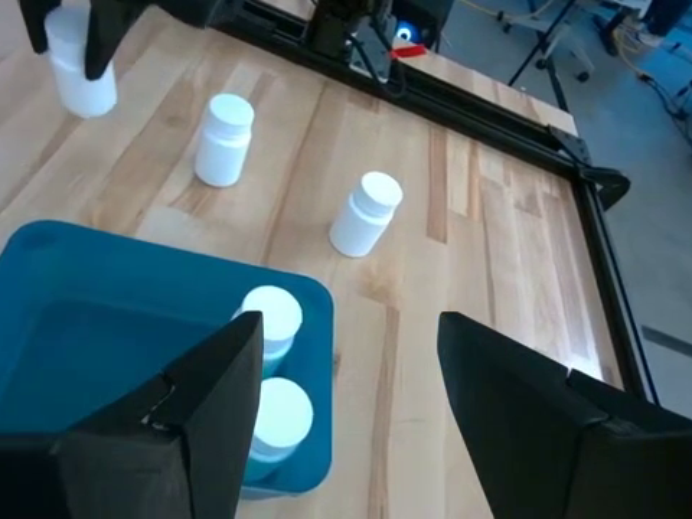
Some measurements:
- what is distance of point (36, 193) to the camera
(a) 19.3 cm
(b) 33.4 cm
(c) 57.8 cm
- b
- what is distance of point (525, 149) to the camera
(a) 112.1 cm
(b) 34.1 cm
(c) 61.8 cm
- c
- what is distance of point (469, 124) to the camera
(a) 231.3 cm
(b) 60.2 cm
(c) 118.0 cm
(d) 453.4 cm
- b
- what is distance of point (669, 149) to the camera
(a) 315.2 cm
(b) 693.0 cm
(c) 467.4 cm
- a
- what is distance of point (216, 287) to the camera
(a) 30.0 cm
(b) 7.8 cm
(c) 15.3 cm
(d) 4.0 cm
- a
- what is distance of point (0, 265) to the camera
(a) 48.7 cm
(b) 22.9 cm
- b
